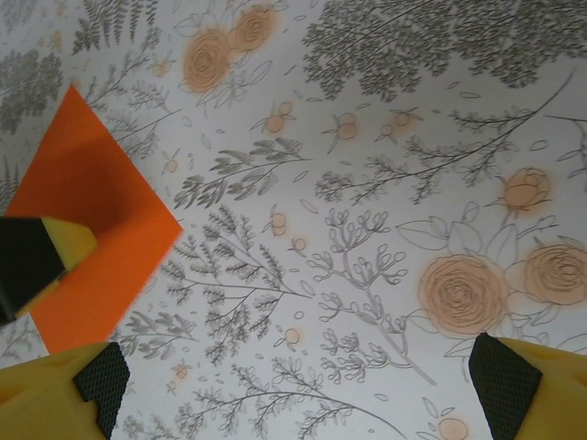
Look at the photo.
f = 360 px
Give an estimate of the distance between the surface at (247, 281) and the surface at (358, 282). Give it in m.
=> roughly 0.073 m
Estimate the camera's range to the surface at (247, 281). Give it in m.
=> roughly 0.229 m
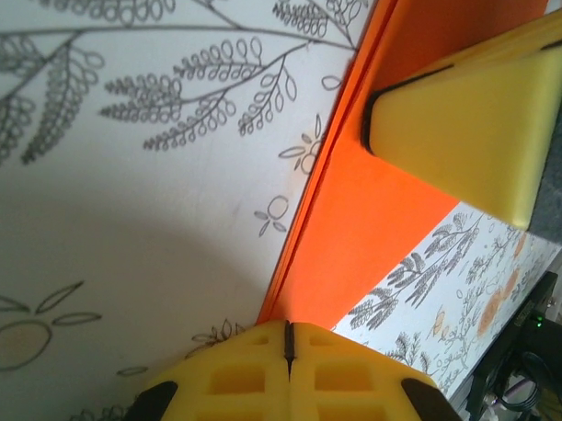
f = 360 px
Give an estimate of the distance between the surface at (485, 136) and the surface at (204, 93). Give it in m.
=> roughly 0.055 m
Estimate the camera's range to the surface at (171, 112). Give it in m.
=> roughly 0.058 m
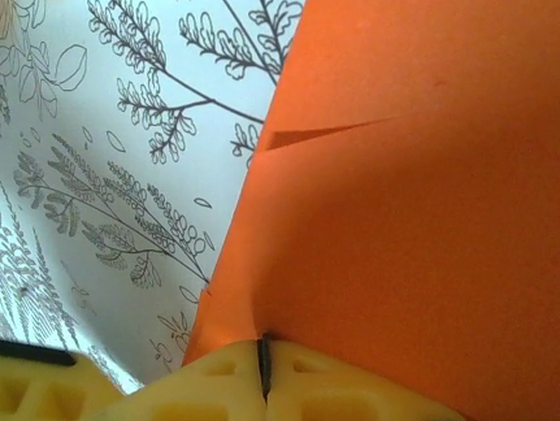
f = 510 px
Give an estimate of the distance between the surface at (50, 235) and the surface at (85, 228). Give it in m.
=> roughly 0.034 m
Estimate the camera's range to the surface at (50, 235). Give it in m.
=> roughly 0.166 m
